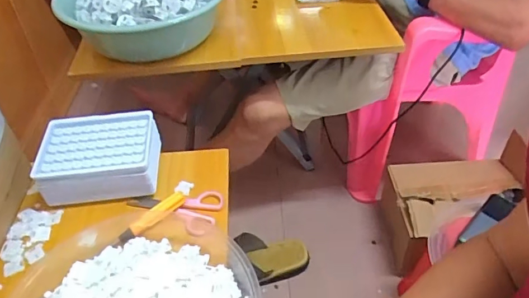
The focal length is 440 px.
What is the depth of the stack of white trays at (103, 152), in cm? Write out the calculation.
Endpoints: (32, 165), (160, 152)
Real size ≈ 16.2 cm
Size in the image = √((160 − 32)² + (165 − 152)²) = 129 px
Depth = focal length × real size ÷ size in the image = 440 × 16.2 ÷ 129 = 55.3 cm
